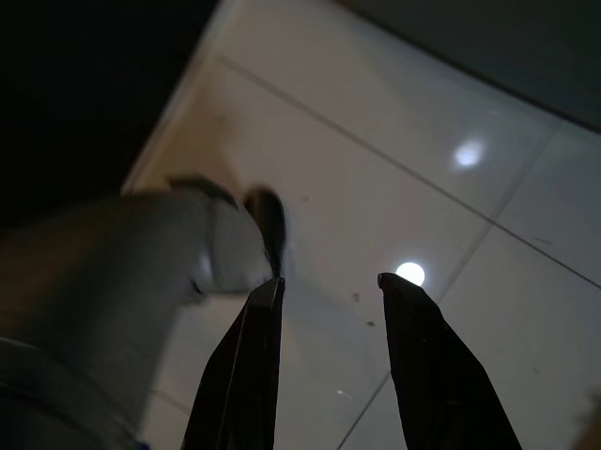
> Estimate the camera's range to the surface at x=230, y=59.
The camera is 25.5 inches from the surface at x=230, y=59.
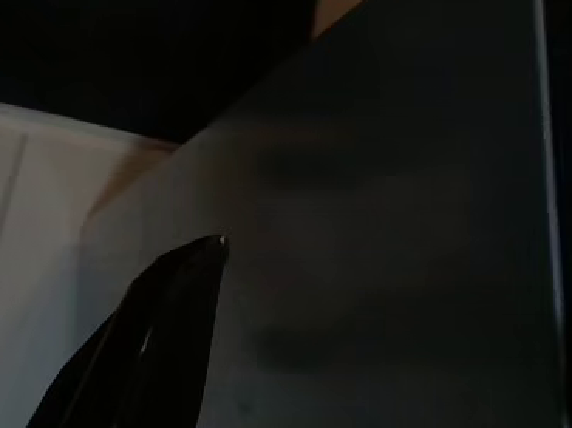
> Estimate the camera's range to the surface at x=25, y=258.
The camera is 34.9 inches from the surface at x=25, y=258.
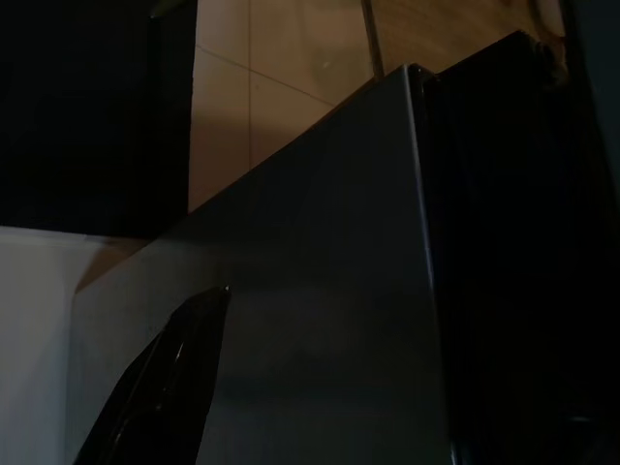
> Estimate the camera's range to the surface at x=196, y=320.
The camera is 3.4 inches from the surface at x=196, y=320.
